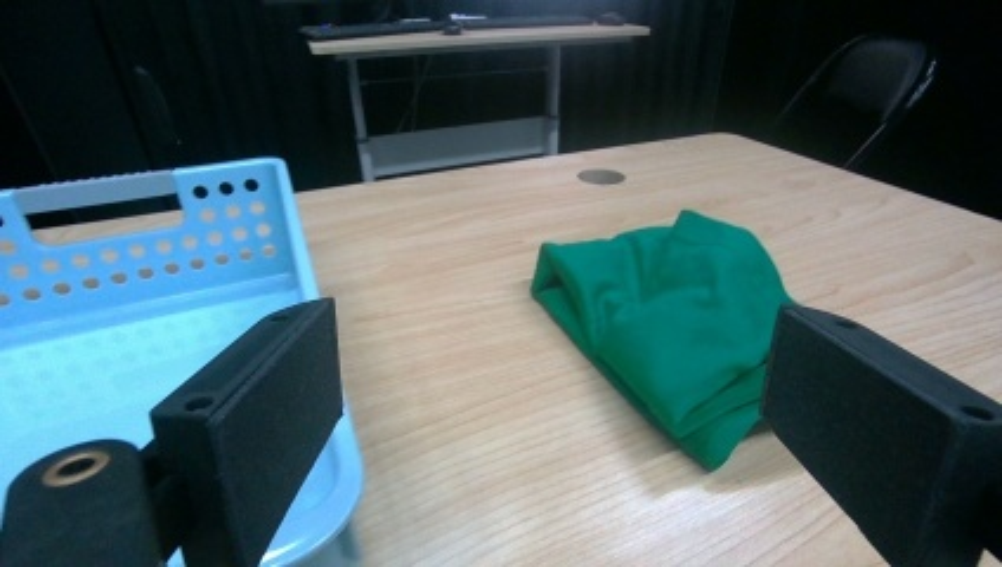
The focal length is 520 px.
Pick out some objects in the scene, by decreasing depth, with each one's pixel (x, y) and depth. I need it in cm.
wooden desk: [393, 154]; 200.2 cm
black folding chair: [863, 88]; 108.1 cm
light blue plastic basket: [93, 334]; 31.1 cm
green cloth: [679, 317]; 24.6 cm
wooden desk: [488, 438]; 23.9 cm

